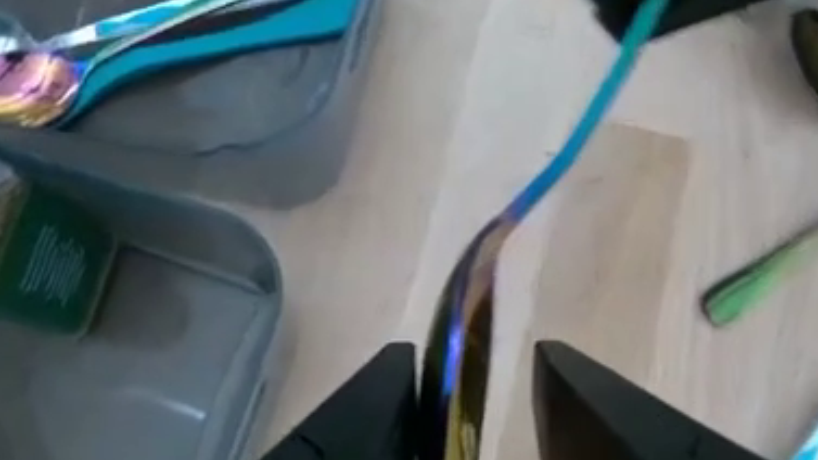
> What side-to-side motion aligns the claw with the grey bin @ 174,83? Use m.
0.106 m left.
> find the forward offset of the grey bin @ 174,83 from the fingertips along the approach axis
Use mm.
199 mm.
